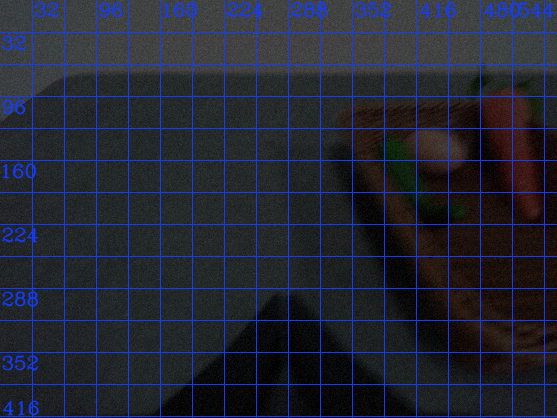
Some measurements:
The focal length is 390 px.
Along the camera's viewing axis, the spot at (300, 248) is 12 inches out.
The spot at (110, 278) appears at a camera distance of 11 inches.
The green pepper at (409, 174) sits 13 inches from the camera.
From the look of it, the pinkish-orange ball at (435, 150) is 14 inches from the camera.
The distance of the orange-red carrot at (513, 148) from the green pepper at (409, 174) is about 4 inches.
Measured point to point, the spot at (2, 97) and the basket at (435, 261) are 30 inches apart.
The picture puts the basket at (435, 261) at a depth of 9 inches.
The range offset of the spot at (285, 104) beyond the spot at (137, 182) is 7 inches.
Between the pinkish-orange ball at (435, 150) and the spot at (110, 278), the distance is 12 inches.
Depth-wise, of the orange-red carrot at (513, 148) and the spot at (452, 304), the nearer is the spot at (452, 304).
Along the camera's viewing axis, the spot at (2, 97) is 26 inches out.
